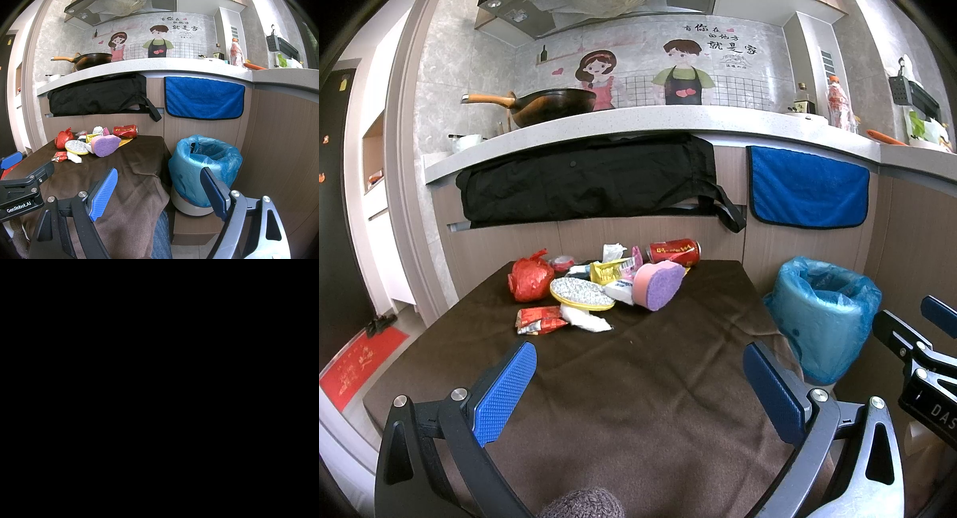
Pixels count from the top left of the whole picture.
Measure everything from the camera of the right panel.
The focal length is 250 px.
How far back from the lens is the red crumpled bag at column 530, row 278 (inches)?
15.3 inches.
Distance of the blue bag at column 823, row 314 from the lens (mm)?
323 millimetres.
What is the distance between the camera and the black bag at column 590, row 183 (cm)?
49.2 centimetres.
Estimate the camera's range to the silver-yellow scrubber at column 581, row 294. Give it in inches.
13.9 inches.
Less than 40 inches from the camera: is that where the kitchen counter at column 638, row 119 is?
Yep.
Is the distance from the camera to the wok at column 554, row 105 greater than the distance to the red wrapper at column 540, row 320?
Yep.
